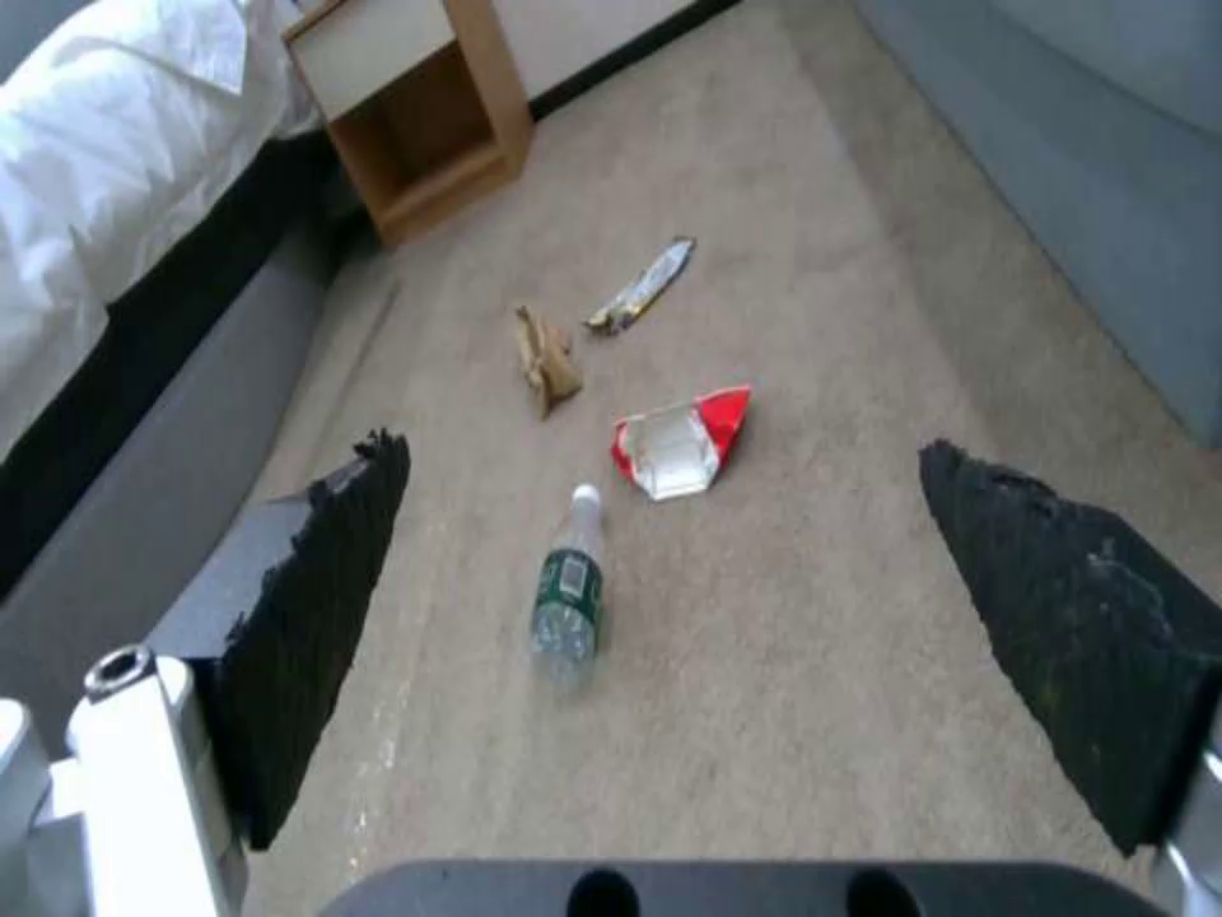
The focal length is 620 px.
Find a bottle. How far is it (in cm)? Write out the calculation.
Pixel: (567, 615)
Endpoints: (540, 576), (601, 585)
Apparent span = sqrt((601 - 540)**2 + (585 - 576)**2) = 62 px
Physical span ~ 5.6 cm
Distance = focal length * physical span / apparent span = 620 * 5.6 / 62 = 56.0 cm
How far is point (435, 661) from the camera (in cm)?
67.2
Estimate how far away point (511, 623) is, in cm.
65.8
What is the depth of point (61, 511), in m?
0.86
